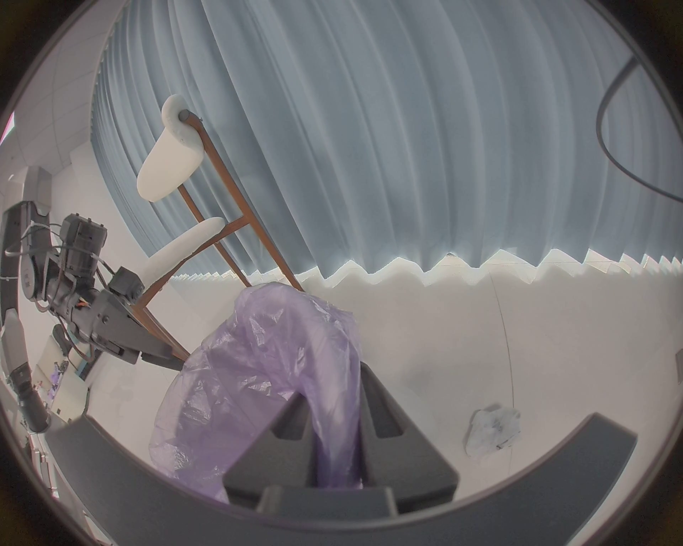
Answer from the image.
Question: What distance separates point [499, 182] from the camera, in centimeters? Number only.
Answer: 38.1

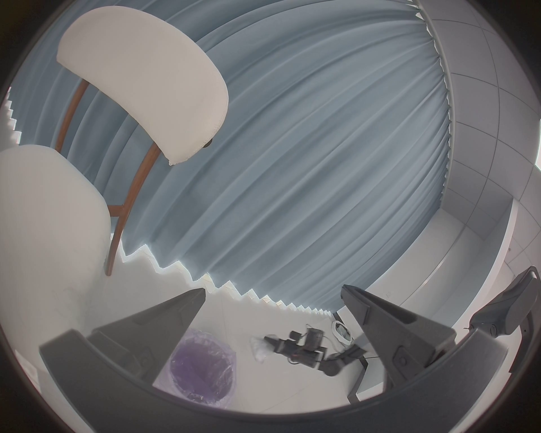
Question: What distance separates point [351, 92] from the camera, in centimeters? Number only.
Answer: 51.9

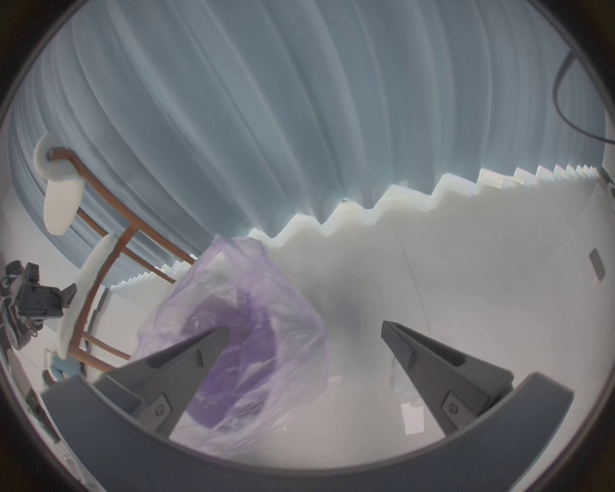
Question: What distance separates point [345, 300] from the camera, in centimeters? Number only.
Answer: 41.0

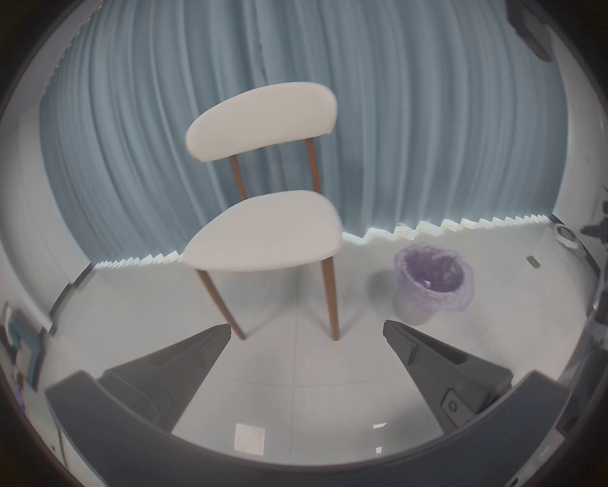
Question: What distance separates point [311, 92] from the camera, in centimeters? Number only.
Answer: 35.3

